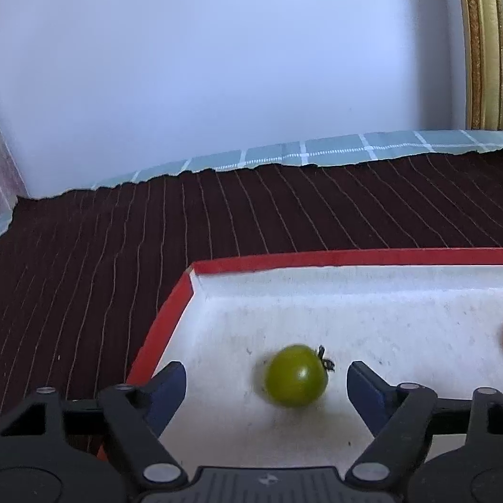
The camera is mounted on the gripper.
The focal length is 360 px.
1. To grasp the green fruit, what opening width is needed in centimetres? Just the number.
3.2
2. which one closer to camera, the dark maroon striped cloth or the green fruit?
green fruit
